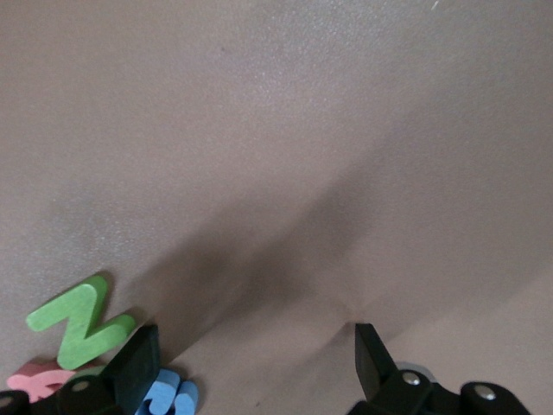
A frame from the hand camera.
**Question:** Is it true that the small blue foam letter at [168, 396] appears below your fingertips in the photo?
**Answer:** yes

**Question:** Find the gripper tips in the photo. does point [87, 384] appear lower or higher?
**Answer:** lower

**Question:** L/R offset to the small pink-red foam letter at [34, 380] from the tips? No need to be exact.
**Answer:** left 9 cm

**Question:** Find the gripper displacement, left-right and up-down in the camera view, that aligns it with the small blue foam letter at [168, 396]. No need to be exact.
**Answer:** left 4 cm, down 2 cm

